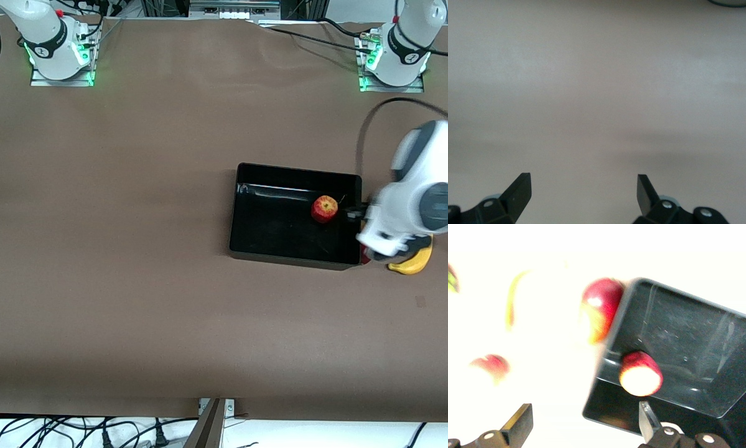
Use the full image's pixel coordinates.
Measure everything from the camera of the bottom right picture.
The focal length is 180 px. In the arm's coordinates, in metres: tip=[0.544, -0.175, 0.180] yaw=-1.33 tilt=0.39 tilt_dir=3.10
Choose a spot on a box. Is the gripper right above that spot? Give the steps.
Box: at (690, 344)
Spot straight below the gripper: (601, 337)
Offset right in the picture ≈ 0.159 m
Offset up in the picture ≈ -0.033 m
Picture right, in the arm's axes = (cos(yaw), sin(yaw)) = (cos(-1.33), sin(-1.33)) = (0.238, -0.971)
Picture up, in the arm's axes = (-sin(yaw), cos(yaw)) = (0.971, 0.238)
Move = offset right × picture right + offset up × picture up = 0.159 × (0.238, -0.971) + (-0.033) × (0.971, 0.238) = (0.006, -0.162) m
Target = tip + move = (0.544, -0.175) + (0.006, -0.162) = (0.550, -0.337) m
Distance to move = √(0.006² + (-0.162)²) = 0.162 m
Lined up (within 0.02 m)? 0.162 ≥ 0.02, so no
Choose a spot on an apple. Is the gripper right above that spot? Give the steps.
Apple: at (641, 373)
Spot straight below the gripper: (601, 337)
Offset right in the picture ≈ 0.066 m
Offset up in the picture ≈ -0.054 m
Picture right, in the arm's axes = (cos(yaw), sin(yaw)) = (cos(-1.33), sin(-1.33)) = (0.238, -0.971)
Picture up, in the arm's axes = (-sin(yaw), cos(yaw)) = (0.971, 0.238)
Move = offset right × picture right + offset up × picture up = 0.066 × (0.238, -0.971) + (-0.054) × (0.971, 0.238) = (-0.037, -0.077) m
Target = tip + move = (0.544, -0.175) + (-0.037, -0.077) = (0.507, -0.252) m
Distance to move = √((-0.037)² + (-0.077)²) = 0.085 m
Lined up (within 0.02 m)? 0.085 ≥ 0.02, so no
